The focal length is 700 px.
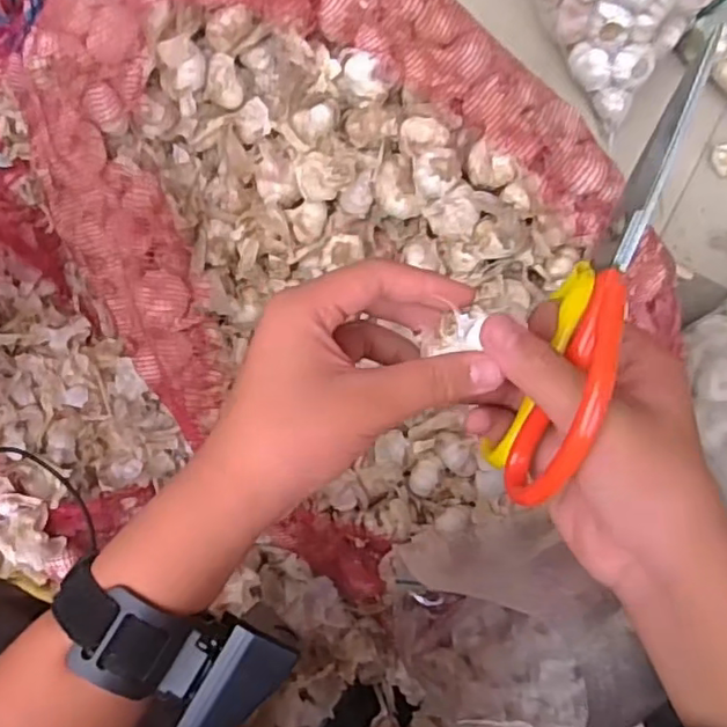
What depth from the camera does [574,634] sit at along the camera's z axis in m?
0.39

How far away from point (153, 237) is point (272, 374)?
0.45 metres

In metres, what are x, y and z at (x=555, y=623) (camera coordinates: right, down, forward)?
(0.108, 0.152, 0.399)

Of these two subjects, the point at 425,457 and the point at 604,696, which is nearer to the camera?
the point at 604,696

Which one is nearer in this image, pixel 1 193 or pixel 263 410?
pixel 263 410

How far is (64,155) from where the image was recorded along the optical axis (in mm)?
653

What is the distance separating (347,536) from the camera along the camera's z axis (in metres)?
0.64

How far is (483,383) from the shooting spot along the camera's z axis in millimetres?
300

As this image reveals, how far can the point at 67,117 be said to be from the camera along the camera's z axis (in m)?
0.64

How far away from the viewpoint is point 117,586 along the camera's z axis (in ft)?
0.83

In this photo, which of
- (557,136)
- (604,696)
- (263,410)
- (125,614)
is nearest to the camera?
(125,614)

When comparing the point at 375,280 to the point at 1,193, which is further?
the point at 1,193

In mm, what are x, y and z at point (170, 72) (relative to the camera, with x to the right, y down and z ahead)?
(-188, -272, 682)

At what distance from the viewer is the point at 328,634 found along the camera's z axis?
0.71 meters

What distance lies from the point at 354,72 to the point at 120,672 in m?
0.60

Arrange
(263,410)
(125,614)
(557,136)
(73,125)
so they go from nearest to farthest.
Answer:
(125,614) → (263,410) → (73,125) → (557,136)

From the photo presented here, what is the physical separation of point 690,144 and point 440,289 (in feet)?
2.72

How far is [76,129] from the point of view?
64.6 centimetres

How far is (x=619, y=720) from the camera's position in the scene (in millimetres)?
410

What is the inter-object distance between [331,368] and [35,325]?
0.57m

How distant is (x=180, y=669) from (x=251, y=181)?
22.71 inches

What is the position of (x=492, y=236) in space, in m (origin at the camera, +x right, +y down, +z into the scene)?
(0.117, -0.114, 0.690)

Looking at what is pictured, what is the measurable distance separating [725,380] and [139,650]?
729mm
